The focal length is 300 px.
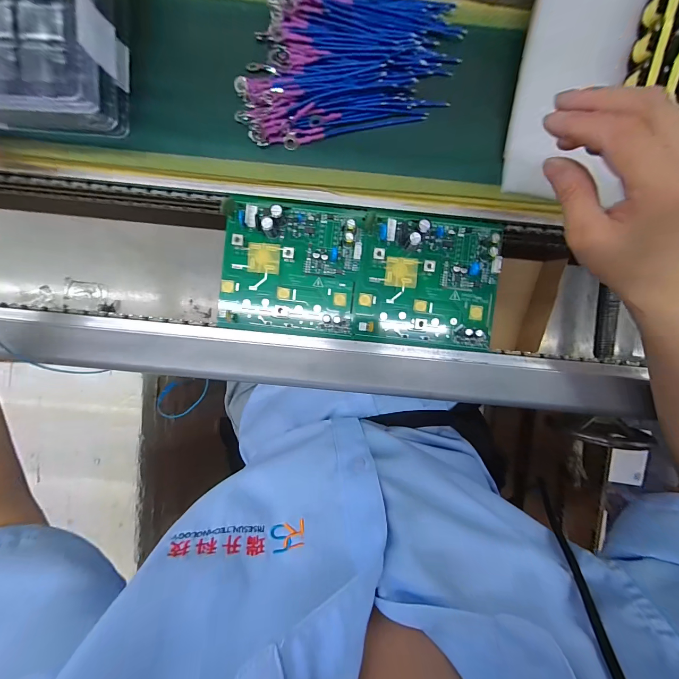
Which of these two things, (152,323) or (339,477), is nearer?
(339,477)

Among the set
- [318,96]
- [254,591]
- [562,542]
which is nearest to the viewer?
[254,591]

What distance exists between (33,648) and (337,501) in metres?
0.171

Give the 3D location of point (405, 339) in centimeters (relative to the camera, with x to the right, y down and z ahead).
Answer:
(6.3, 0.0, 28.7)

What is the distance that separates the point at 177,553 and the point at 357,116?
1.179 ft

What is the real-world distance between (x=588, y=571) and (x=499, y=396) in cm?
13.1

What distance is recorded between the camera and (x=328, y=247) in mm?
284

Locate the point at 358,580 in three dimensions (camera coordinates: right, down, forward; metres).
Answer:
(0.009, 0.118, 0.146)

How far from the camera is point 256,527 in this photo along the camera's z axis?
20.2cm

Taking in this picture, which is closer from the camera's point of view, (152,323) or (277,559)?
(277,559)

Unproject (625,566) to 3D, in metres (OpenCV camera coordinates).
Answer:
(0.192, 0.152, 0.201)

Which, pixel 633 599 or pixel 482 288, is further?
pixel 482 288

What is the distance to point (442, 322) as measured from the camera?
287 mm

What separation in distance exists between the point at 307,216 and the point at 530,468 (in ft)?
1.960

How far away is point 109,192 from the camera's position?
290 millimetres

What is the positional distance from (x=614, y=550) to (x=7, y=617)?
15.10 inches

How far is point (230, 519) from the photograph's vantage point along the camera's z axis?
0.202 m

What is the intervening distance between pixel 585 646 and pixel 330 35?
0.472 metres

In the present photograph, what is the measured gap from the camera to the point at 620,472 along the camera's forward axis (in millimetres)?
571

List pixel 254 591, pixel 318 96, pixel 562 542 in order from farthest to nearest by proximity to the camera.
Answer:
pixel 318 96, pixel 562 542, pixel 254 591

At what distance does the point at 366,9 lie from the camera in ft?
0.867

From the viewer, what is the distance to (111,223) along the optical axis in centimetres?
39.1

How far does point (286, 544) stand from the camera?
0.196 meters
